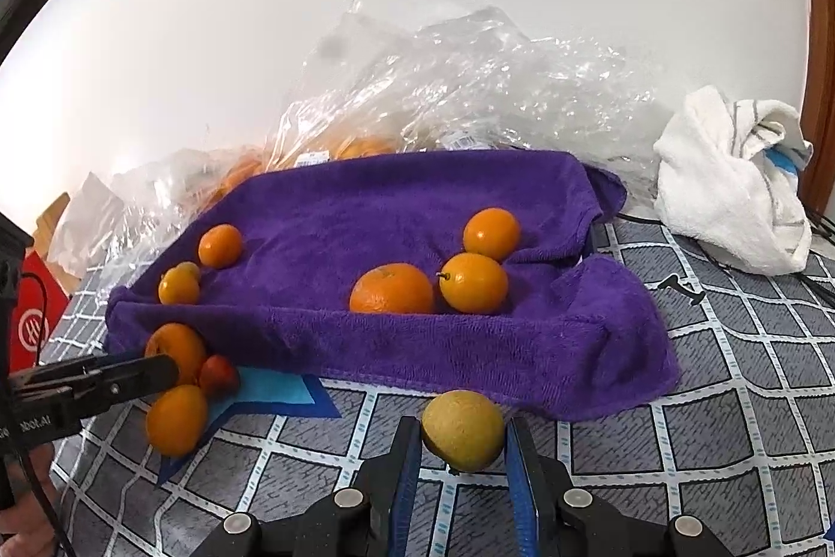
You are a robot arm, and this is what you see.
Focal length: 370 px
When rendering a z-buffer whose values increase with distance from the camera, which has the larger value, the small red fruit at 219,374 or the yellow-green fruit at 463,433?

The small red fruit.

Which half of the picture would contain the small red fruit at 219,374, right or left, after a flip that keeps the top and bottom edges where they are?

Right.

Would it be incorrect to say the yellow-green fruit at 463,433 sits farther from the lens than the small red fruit at 219,374?

Yes.

Which side edge of the image is the small red fruit at 219,374 not nearer to than the yellow-green fruit at 463,433, left or right?

Right.

